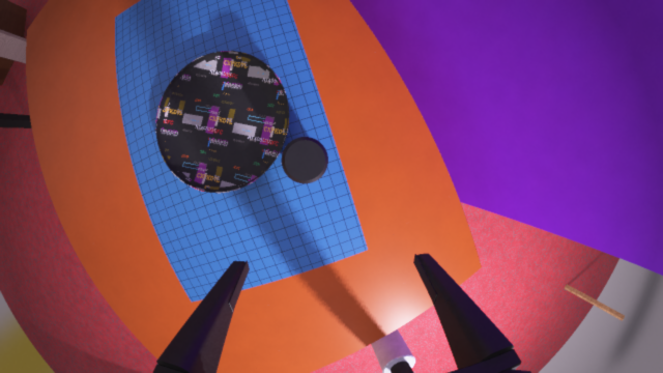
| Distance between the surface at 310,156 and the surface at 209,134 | 213 mm |
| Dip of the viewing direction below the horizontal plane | 79° |
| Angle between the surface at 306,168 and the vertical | 90° |
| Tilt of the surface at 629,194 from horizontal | 90° |
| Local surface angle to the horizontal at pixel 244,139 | 0° |
